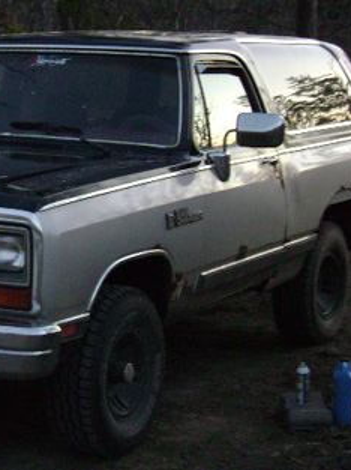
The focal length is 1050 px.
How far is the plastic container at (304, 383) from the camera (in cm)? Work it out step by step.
Edges: (302, 361), (302, 405)
Actual size ≈ 22.4 cm
Size in the image = 405 - 361 = 44 px
Distance = focal length * actual size / size in the image = 1050 * 22.4 / 44 = 534.5 cm
